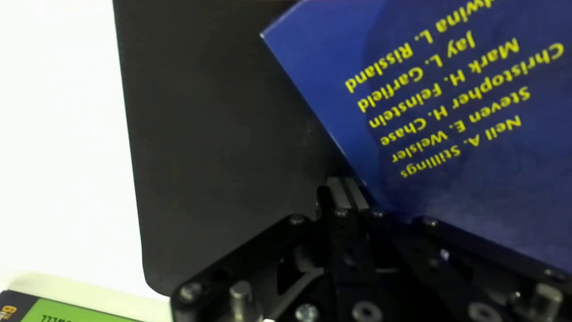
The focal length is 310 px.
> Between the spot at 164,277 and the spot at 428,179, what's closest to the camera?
the spot at 428,179
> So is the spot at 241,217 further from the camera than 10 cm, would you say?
yes
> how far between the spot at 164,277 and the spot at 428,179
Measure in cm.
approximately 19.8 cm
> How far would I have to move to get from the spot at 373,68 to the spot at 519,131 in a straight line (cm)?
approximately 6.1 cm
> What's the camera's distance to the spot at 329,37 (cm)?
approximately 11.4 cm
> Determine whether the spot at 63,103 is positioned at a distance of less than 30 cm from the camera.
yes
